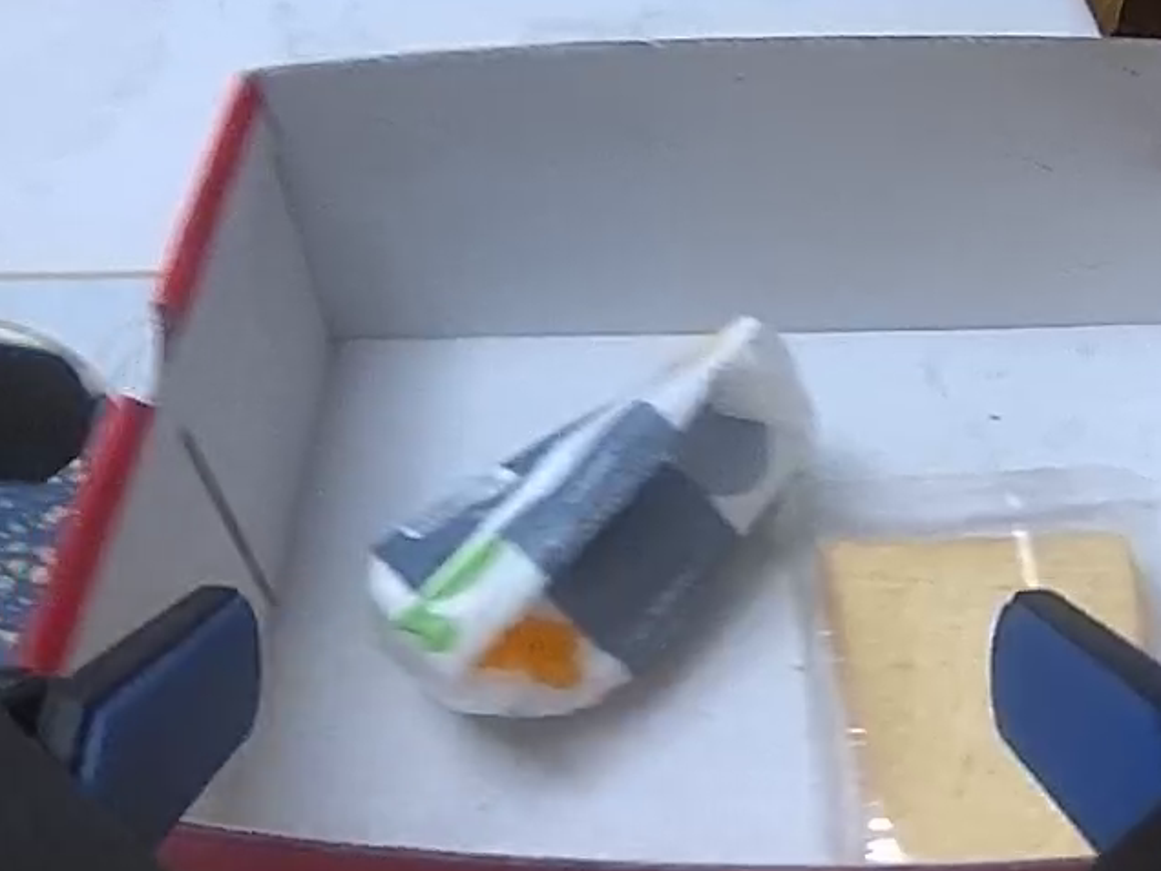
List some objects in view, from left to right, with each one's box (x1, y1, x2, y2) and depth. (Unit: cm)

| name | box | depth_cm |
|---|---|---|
| crumpled plastic package | [369, 318, 814, 718] | 30.6 |
| yellow sponge in packaging | [820, 530, 1152, 862] | 32.2 |

